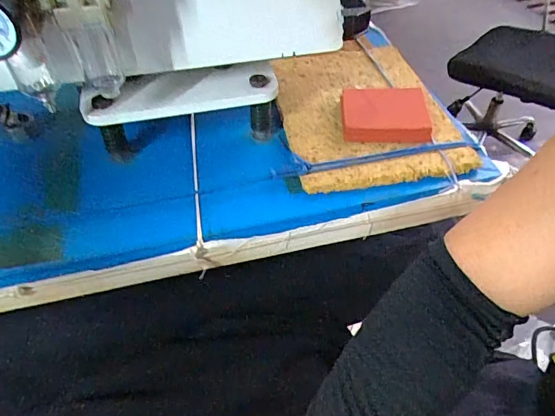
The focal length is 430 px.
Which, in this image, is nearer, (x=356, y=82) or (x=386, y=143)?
(x=386, y=143)

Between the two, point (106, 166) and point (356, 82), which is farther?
point (356, 82)

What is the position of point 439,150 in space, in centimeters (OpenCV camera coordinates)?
(17.3, -6.1, 45.3)

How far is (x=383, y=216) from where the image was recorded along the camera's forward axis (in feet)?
1.44

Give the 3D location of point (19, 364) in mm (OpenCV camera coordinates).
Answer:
(-267, 163, 457)

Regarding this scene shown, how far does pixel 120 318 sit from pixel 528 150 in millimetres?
2323

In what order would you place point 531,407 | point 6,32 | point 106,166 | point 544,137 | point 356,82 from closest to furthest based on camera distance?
1. point 6,32
2. point 531,407
3. point 106,166
4. point 356,82
5. point 544,137

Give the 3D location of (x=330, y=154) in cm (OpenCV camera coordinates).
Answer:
(5.6, -5.7, 45.4)

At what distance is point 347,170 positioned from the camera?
43.4 centimetres

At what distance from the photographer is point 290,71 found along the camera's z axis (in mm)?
569

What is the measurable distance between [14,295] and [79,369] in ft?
0.37

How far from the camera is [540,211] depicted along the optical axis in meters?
0.26

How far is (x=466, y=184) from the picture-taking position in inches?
17.12

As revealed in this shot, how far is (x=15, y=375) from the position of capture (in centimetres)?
45.9

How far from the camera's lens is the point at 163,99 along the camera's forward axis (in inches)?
16.56

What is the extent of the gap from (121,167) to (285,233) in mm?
185

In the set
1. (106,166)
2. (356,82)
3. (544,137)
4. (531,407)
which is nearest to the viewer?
(531,407)

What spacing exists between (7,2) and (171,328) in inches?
13.46

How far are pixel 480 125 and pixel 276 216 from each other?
6.167 feet

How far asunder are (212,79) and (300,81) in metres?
0.17

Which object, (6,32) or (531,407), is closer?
(6,32)

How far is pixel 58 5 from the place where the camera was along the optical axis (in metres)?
0.30

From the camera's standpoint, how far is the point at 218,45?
0.47 m
